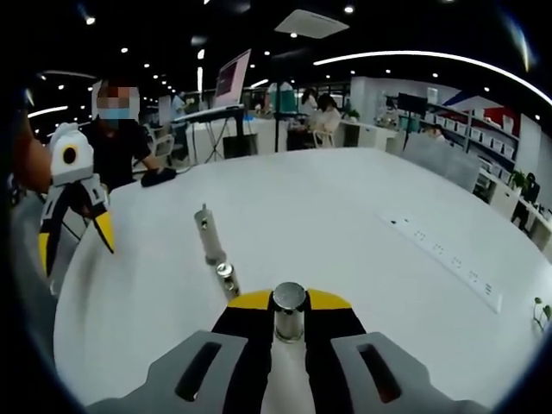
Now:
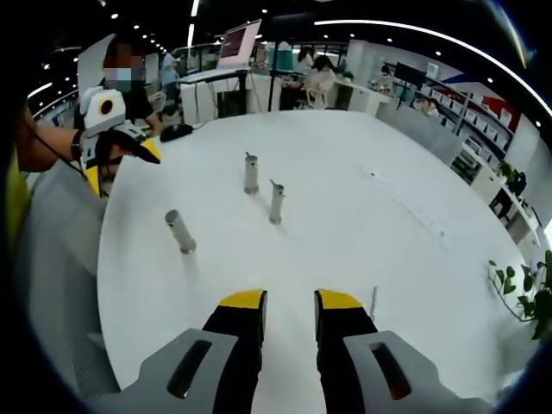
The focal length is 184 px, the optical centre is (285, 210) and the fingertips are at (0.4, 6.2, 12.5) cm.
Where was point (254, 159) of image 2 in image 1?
[206, 216]
